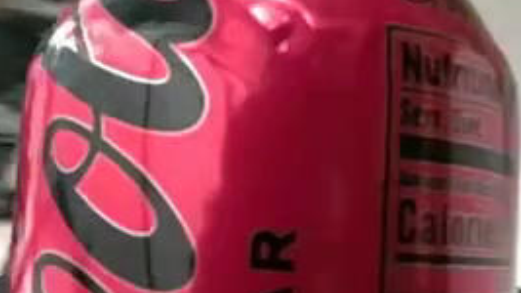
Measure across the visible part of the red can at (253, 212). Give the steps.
Actual size ≈ 6.0 cm
Endpoints: (14, 212), (518, 212)
Size in the image = 518 - 14 = 504 px
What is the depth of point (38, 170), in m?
0.07
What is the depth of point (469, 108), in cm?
7.0
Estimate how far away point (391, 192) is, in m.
0.06
